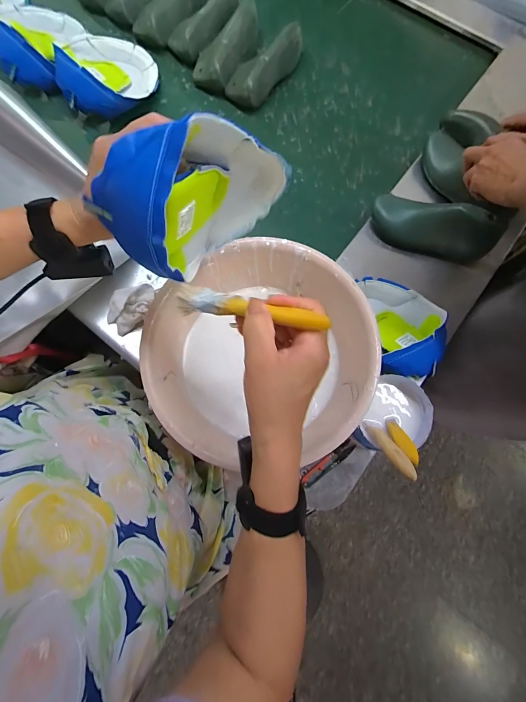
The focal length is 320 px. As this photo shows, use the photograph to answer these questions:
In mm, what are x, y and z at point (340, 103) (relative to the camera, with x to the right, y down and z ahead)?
(175, -558, 711)

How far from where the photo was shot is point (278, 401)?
0.245m

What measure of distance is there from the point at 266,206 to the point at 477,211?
0.362 meters

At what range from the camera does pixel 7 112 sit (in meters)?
0.587

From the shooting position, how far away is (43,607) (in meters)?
0.173

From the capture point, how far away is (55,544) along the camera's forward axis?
0.198 metres

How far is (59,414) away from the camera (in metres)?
0.295

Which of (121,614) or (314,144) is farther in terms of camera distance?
(314,144)

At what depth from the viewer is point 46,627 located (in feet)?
0.558

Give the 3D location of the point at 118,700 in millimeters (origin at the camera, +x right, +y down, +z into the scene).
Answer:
(-88, 211, 191)

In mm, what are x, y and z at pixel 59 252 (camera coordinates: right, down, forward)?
(-216, -104, 335)

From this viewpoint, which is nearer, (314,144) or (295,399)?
(295,399)

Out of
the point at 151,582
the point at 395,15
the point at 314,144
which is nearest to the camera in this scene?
the point at 151,582

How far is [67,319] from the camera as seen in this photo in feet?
1.791

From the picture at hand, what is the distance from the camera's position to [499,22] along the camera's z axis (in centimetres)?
78.3

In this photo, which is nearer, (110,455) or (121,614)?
(121,614)

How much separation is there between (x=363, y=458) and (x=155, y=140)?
1.586ft

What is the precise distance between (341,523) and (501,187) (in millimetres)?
1113

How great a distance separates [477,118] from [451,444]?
110.5cm

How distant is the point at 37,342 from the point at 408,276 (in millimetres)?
668

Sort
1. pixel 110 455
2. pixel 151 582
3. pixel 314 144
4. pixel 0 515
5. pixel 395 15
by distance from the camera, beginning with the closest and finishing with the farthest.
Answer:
1. pixel 0 515
2. pixel 151 582
3. pixel 110 455
4. pixel 314 144
5. pixel 395 15

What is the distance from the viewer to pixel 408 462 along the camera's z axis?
0.372m

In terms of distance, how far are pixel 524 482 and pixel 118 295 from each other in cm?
156.4
